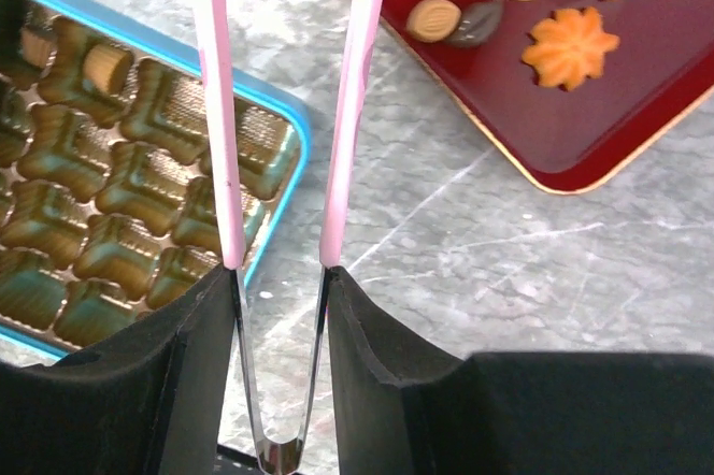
How long is a straight line from the fingertips to the red tray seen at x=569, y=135? Tell me briefly.
The red tray is 21.2 cm away.
How long is a straight line from the fingertips to the orange flower-shaped cookie seen at x=566, y=55? Tell me briefly.
The orange flower-shaped cookie seen at x=566, y=55 is 20.3 cm away.
How long is a straight line from the fingertips to the ridged tan cookie seen at x=432, y=20? Tell me briefly.
The ridged tan cookie seen at x=432, y=20 is 16.4 cm away.
How long is a straight line from the fingertips to the teal tin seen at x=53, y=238? Tell me briefly.
The teal tin is 19.4 cm away.
